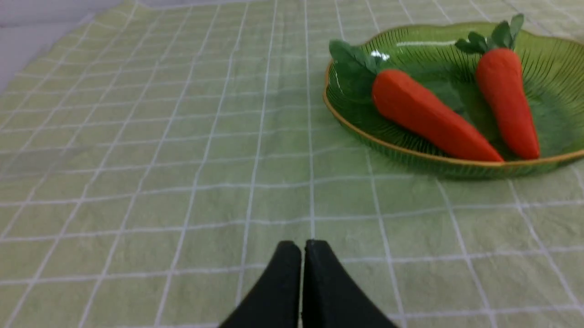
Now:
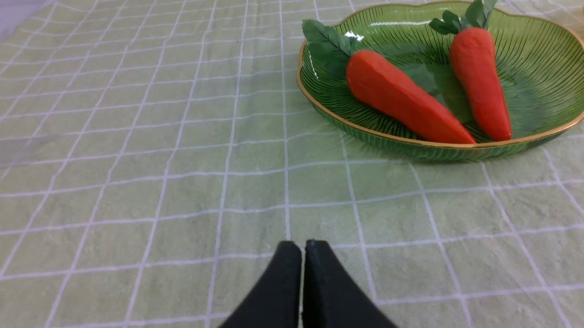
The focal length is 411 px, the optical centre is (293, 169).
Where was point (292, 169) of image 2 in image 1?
[317, 183]
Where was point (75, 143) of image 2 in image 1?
[108, 153]
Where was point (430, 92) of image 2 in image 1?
[455, 110]
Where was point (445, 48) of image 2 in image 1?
[471, 67]
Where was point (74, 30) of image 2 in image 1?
[108, 47]
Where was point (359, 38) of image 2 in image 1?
[385, 57]
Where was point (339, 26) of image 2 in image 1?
[365, 46]
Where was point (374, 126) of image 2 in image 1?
[399, 143]
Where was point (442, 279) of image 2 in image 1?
[470, 295]
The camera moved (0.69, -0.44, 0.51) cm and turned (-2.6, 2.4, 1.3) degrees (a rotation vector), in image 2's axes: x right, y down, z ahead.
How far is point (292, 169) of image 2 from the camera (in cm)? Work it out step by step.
In image 1: (317, 183)
Lens distortion: small
With the camera's turn undone = (317, 183) rotated by (2.6, -2.4, -1.3) degrees = (300, 164)
Shift in x = 300 - 292 = 8 px, too small to triangulate
Depth ≈ 32.2 cm
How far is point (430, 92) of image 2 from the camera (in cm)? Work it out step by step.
In image 1: (455, 110)
Lens distortion: small
With the camera's turn undone = (455, 110) rotated by (2.6, -2.4, -1.3) degrees = (435, 88)
Shift in x = 435 - 430 = 5 px, too small to triangulate
Depth ≈ 38.5 cm
